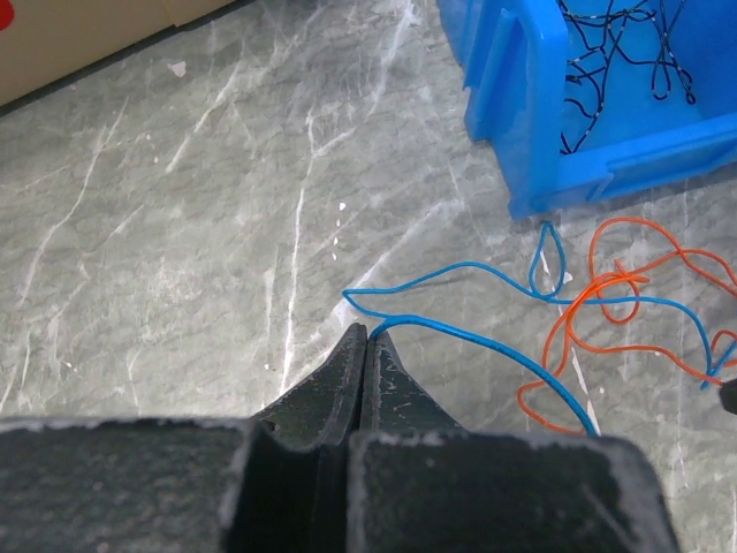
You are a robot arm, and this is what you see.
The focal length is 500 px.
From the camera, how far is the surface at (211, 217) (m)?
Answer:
0.279 meters
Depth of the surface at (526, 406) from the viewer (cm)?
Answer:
24.6 centimeters
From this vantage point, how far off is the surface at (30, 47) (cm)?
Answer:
26.8 centimeters
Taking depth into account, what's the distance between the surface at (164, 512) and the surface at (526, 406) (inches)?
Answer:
9.4 inches
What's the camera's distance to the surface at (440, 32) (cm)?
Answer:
30.8 centimeters
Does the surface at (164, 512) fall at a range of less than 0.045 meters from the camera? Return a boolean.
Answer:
true
